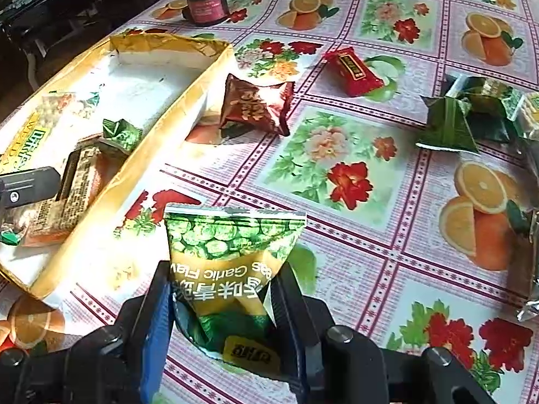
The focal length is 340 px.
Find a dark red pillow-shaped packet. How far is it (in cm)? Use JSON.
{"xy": [259, 107], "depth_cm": 25.7}
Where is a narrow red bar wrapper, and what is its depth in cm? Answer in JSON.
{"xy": [357, 75], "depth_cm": 27.2}
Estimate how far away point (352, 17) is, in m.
0.363
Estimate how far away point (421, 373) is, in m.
0.063
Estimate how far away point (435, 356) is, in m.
0.064
